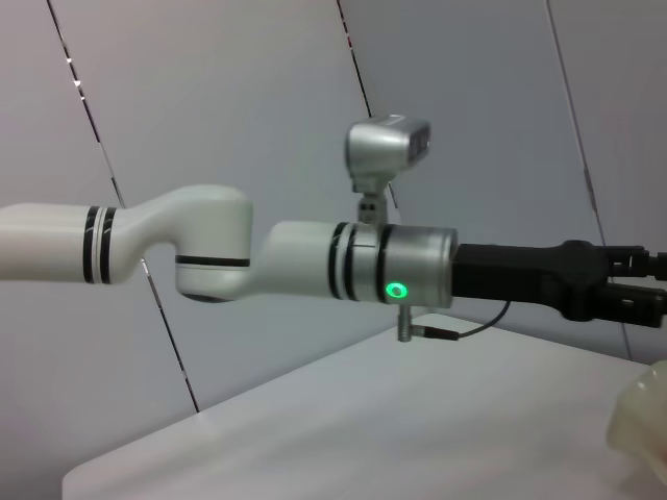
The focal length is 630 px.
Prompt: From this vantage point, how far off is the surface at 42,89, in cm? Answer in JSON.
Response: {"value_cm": 81.0}

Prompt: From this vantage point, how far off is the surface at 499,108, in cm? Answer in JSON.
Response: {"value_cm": 74.3}

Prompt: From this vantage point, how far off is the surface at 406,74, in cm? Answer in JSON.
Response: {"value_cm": 88.1}

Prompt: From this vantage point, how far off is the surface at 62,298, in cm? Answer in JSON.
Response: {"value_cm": 84.0}

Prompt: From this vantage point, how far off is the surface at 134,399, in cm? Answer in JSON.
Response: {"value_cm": 89.0}

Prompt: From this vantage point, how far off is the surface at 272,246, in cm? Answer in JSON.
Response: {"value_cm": 49.8}

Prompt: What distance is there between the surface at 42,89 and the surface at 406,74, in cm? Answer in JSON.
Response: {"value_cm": 47.8}

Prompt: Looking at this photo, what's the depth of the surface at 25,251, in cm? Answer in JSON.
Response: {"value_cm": 50.0}

